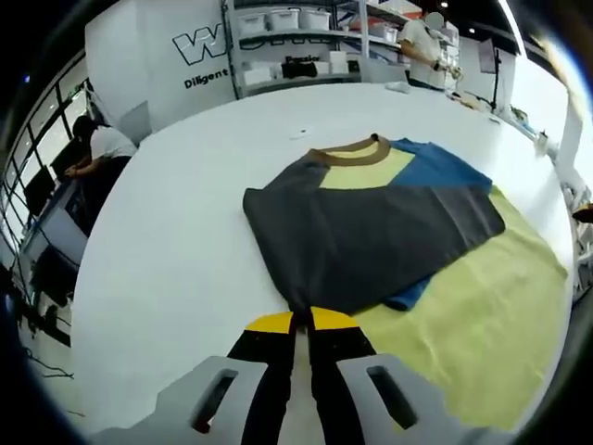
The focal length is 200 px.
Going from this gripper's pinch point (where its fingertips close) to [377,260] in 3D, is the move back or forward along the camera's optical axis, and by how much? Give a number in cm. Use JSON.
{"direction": "forward", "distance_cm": 2.0}

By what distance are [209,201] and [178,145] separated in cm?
32.8

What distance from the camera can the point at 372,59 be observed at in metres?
1.511

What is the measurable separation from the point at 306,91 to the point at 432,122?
0.525 metres

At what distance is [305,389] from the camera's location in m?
0.091

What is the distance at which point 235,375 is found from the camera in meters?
0.053

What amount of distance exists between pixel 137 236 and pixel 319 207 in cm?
24.1

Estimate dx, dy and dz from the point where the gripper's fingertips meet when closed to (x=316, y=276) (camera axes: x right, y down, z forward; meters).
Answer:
(0.014, -0.011, 0.016)

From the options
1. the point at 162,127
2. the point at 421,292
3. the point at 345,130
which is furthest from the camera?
the point at 162,127

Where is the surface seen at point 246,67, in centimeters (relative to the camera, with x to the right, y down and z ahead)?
(-57.0, -161.0, 151.2)

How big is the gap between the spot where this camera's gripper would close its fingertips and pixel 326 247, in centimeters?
5.0

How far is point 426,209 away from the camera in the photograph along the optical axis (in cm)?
17.9

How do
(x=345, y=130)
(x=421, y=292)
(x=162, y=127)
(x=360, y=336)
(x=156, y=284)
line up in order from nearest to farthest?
1. (x=360, y=336)
2. (x=421, y=292)
3. (x=156, y=284)
4. (x=345, y=130)
5. (x=162, y=127)

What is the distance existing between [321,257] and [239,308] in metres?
0.076

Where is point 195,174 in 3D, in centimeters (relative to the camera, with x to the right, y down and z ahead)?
(-17.0, -7.7, 28.0)

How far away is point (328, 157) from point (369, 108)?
336mm

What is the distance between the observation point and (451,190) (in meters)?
0.197

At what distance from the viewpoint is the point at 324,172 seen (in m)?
0.235

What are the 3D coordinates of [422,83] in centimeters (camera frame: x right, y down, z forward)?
(99.0, -113.1, 107.3)

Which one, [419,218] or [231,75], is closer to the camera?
[419,218]

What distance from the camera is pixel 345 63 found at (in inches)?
68.78

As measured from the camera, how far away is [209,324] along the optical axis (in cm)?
12.6

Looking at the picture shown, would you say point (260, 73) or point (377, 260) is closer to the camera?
point (377, 260)

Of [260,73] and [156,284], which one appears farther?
[260,73]

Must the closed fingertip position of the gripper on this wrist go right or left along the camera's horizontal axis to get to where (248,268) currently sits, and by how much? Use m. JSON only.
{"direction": "left", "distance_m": 0.041}

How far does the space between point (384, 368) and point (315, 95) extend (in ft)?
2.523

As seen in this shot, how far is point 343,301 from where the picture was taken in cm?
12.7
